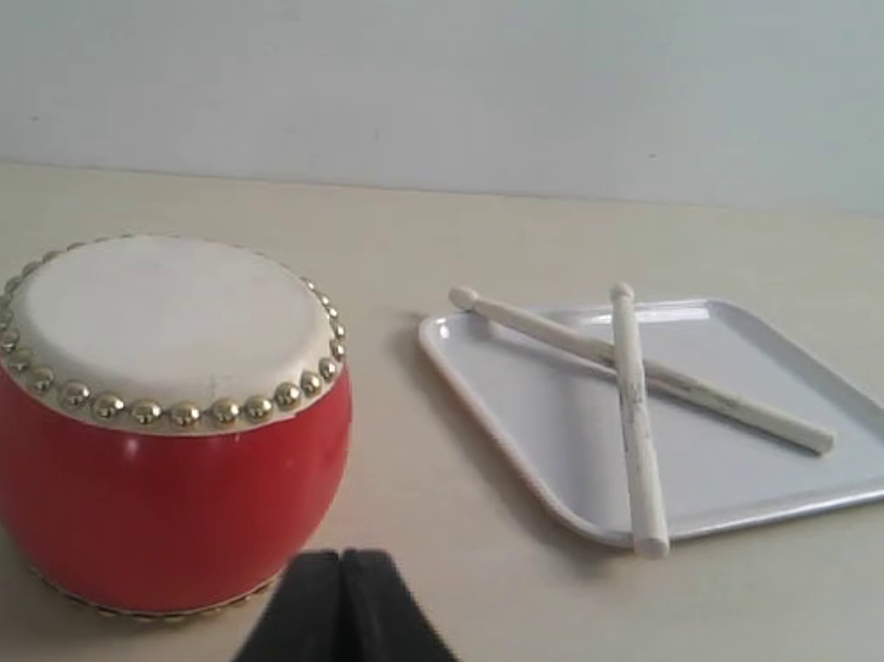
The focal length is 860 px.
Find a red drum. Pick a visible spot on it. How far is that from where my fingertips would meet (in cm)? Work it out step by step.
Where the fingertips would meet: pixel (343, 614), depth ≈ 12.0 cm
Red drum: pixel (162, 432), depth ≈ 26.7 cm
Ahead = object depth - fingertip depth = 26.7 - 12.0 = 14.7 cm
Right of the fingertips ≈ -5.4 cm
Down from the fingertips ≈ -1.7 cm
Straight-line distance = √(ahead² + right² + down²) = √(14.7² + (-5.4)² + (-1.7)²) = 15.8 cm
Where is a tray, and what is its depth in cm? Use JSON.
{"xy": [812, 476], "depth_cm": 45.9}
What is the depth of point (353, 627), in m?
0.095
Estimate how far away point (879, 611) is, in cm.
38.7
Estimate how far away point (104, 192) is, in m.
0.611
